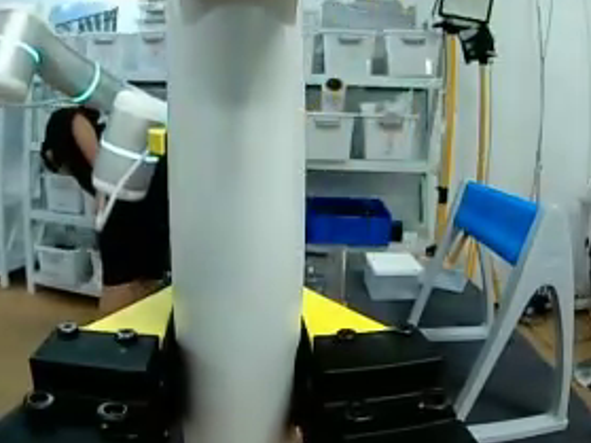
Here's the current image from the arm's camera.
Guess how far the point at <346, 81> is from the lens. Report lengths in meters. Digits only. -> 2.13
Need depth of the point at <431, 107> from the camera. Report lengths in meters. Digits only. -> 2.44
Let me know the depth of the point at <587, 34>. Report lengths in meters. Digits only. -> 2.45
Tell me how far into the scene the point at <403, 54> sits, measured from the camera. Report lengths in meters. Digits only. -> 2.07
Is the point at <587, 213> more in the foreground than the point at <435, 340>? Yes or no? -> No
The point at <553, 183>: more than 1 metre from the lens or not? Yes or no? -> Yes
